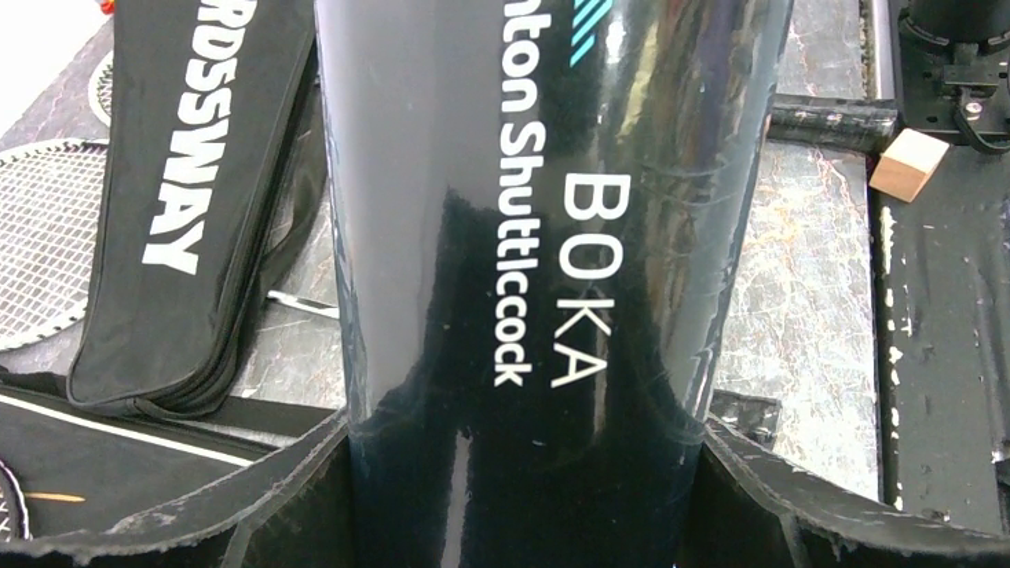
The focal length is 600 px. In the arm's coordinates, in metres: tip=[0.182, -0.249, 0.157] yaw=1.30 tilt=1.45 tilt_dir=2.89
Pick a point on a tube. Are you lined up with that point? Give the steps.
Tube: at (548, 123)
Going straight down, the gripper lands at: (523, 406)
Error right in the image ≈ 0.023 m
Error up in the image ≈ -0.008 m (measured parallel to the ground, though from here the point appears above the landing spot)
Image right, in the arm's axes = (cos(yaw), sin(yaw)) = (cos(1.30), sin(1.30)) = (0.267, 0.964)
Image up, in the arm's axes = (-sin(yaw), cos(yaw)) = (-0.964, 0.267)
Move = error right × image right + error up × image up = 0.023 × (0.267, 0.964) + (-0.008) × (-0.964, 0.267) = (0.014, 0.020) m
Target = tip + move = (0.182, -0.249) + (0.014, 0.020) = (0.196, -0.229) m
Length of the move = √(0.014² + 0.020²) = 0.024 m
Lined up (within 0.02 m)? 0.024 ≥ 0.02, so no
